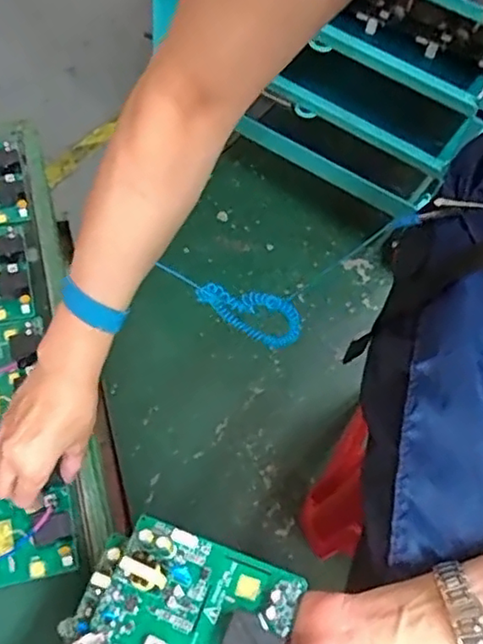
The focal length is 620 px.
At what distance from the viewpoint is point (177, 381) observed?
39.53 inches

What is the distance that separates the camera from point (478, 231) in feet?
1.303

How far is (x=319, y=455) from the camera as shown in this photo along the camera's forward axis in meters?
0.960

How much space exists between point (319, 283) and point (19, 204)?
1.924ft

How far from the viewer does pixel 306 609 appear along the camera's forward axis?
34.7 centimetres

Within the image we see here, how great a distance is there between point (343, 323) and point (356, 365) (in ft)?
0.279

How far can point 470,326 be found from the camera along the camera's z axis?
1.242 ft

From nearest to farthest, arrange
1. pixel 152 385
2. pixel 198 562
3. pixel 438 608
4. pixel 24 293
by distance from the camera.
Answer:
pixel 438 608 < pixel 198 562 < pixel 24 293 < pixel 152 385

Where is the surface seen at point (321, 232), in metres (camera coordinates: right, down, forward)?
(0.153, -0.171, 1.198)

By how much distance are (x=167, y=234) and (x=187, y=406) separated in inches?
22.77

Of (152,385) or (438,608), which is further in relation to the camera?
(152,385)

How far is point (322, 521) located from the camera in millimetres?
870

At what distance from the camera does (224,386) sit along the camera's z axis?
1.016m

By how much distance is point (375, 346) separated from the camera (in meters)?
0.470

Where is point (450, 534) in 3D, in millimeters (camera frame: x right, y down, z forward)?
(119, 121, 356)

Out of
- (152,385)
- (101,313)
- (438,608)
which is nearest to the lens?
(438,608)

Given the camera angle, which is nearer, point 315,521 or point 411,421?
point 411,421

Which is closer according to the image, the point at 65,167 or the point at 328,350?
the point at 328,350

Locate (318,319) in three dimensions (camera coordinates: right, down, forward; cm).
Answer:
(13.6, -0.3, 110.8)

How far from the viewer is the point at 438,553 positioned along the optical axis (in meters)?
0.355

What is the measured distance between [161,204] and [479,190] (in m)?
0.206

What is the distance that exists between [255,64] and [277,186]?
0.892m

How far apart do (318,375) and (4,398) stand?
57.1 cm
